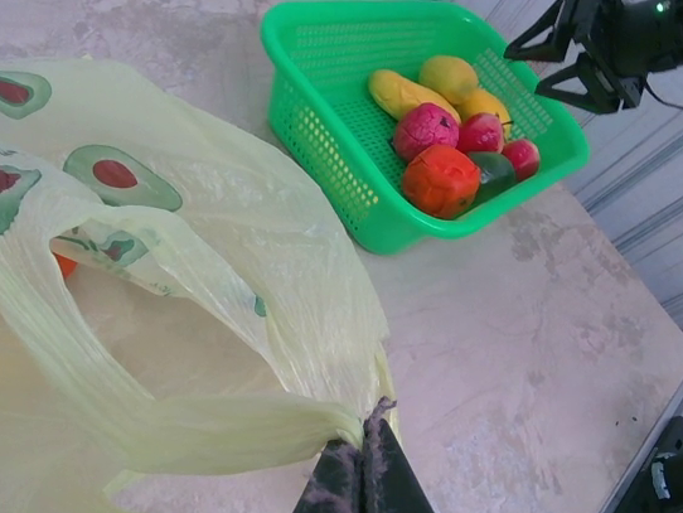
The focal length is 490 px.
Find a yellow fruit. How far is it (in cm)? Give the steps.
Pixel: (449, 76)
Endpoints: (426, 62), (472, 91)
Apparent span = √((472 - 426)² + (91 - 62)²) = 54 px
True span ≈ 6.8 cm
Distance from the camera = focal length × true span / apparent span = 490 × 6.8 / 54 = 61.7 cm
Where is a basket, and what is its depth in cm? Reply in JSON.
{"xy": [325, 47], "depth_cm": 49.2}
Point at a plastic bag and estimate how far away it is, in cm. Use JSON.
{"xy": [229, 369], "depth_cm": 34.2}
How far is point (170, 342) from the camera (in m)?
0.333
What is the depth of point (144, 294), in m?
0.341
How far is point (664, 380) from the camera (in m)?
0.589
